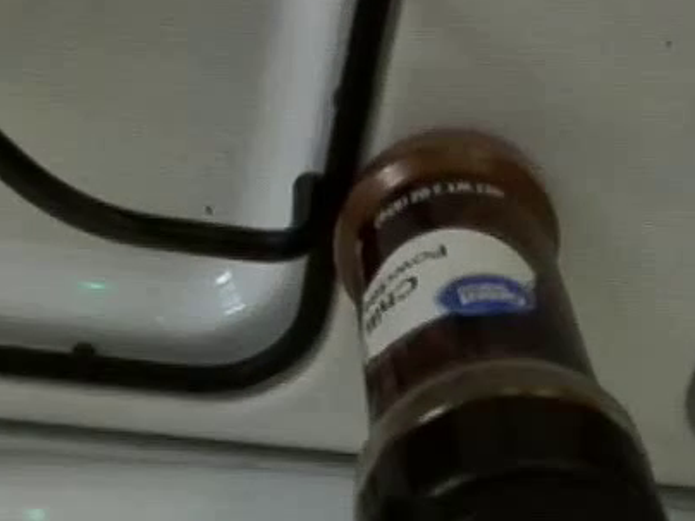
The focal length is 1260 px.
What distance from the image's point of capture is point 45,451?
0.31 metres

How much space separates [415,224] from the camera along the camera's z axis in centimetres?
24.9

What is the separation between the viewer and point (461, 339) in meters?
0.21

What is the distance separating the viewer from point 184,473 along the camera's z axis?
31.3 cm

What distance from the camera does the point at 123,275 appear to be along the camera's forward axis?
1.008ft

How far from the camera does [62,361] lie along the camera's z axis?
0.998ft

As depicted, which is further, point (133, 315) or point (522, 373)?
point (133, 315)

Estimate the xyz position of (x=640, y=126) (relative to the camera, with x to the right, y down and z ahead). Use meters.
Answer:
(0.066, -0.030, 0.282)

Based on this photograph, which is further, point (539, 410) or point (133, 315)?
point (133, 315)

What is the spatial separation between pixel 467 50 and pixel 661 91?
0.147ft

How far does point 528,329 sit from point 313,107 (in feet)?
0.30

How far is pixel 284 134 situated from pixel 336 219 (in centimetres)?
2.5

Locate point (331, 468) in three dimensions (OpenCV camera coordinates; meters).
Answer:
(-0.004, 0.053, 0.322)

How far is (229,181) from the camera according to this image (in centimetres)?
30.3

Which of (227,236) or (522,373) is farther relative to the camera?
(227,236)

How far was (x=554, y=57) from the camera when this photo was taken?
27.4 centimetres

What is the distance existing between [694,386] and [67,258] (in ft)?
0.52
